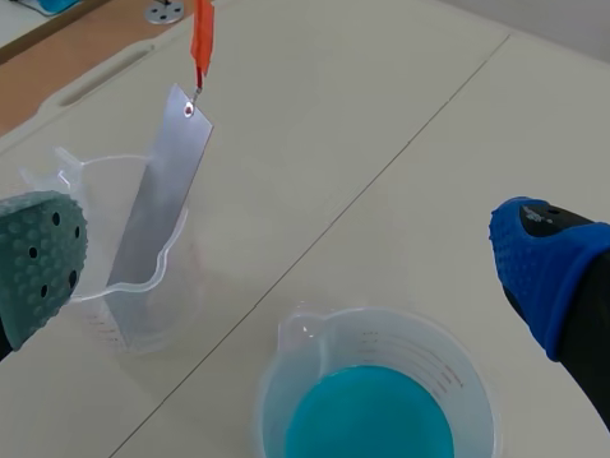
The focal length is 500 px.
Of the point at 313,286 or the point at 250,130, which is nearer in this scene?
the point at 313,286

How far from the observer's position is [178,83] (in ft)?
1.460

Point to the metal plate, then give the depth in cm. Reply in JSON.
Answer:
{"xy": [167, 194], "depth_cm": 25.9}

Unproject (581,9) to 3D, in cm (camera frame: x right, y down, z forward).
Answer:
(30.8, -24.4, 52.2)

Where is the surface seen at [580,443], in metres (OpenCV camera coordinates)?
(0.148, 0.115, 0.263)

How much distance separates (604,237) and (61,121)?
1.431ft

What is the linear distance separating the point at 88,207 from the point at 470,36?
1.181 feet

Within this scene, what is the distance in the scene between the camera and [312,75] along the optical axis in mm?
440

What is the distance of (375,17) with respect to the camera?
0.478m

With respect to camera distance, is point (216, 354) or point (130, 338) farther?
point (216, 354)

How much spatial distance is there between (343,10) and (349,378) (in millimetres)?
374

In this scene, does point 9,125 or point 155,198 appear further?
point 9,125

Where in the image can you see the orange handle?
(202,31)

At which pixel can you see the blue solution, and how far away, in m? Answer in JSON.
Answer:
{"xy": [365, 440], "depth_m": 0.252}

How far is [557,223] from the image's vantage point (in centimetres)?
9.1

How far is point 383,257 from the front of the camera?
33.5 cm

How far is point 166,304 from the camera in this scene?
0.884 feet

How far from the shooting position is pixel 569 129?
37.9 cm

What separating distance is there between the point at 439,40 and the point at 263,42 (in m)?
0.166

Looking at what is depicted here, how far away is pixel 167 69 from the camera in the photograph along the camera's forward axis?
455mm
